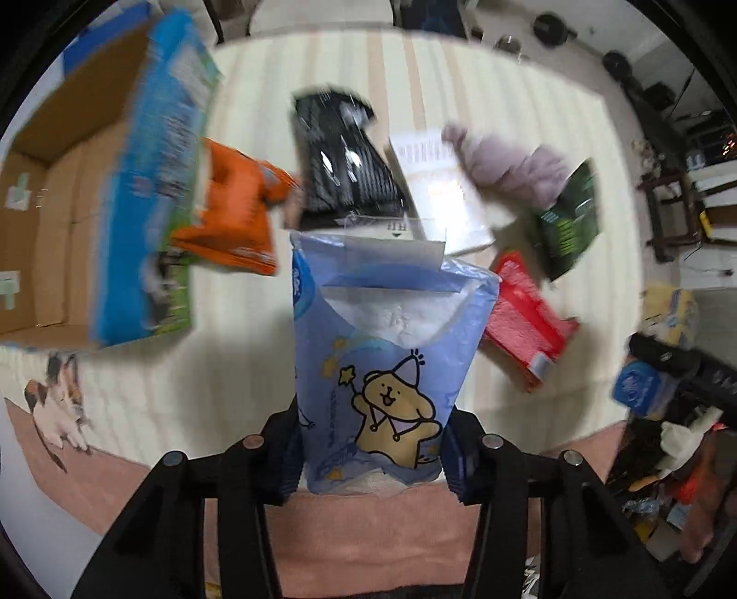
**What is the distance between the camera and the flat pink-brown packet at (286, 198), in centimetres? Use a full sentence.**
I'd need a view that shows the flat pink-brown packet, and this one doesn't.

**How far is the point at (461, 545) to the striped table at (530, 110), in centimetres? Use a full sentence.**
The distance separating the point at (461, 545) and the striped table at (530, 110) is roughly 56.6 centimeters.

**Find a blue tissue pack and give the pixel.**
(386, 364)

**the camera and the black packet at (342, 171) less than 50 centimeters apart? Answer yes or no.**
Yes

